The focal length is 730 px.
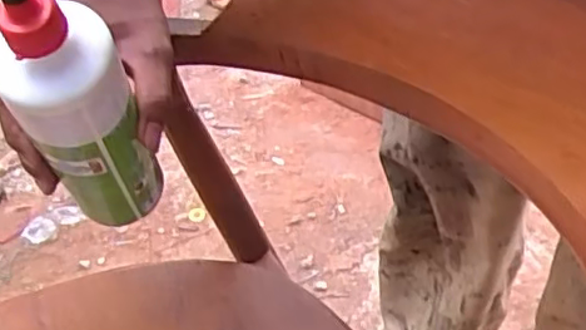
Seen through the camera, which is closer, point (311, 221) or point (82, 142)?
point (82, 142)

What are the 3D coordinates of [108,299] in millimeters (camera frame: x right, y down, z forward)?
(-160, 116, 620)

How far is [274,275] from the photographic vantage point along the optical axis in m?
0.66

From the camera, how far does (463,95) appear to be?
43.5 centimetres

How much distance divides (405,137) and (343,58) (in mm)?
236

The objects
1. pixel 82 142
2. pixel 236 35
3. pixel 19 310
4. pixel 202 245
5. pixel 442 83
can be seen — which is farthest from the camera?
pixel 202 245

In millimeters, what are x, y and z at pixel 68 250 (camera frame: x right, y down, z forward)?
(-455, 172, 1451)

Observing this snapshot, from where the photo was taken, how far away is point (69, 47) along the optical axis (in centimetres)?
36.5

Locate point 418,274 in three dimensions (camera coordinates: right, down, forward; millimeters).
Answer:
(149, 130, 871)

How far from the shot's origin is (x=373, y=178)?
154.6 cm

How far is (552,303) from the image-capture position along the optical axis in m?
0.64

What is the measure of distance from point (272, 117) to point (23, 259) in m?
0.69

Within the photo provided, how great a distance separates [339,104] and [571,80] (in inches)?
56.94

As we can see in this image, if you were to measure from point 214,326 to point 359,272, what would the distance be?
73.3 cm

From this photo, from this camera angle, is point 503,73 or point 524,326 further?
point 524,326

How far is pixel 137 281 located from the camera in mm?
639

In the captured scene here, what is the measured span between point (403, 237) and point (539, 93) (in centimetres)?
45.2

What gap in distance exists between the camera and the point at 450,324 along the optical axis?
83.2 cm

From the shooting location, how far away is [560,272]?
2.018ft

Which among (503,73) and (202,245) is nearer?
(503,73)

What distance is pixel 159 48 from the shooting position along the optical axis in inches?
18.23

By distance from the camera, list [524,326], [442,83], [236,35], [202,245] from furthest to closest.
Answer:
[202,245] → [524,326] → [236,35] → [442,83]

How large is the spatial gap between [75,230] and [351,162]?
1.992 feet
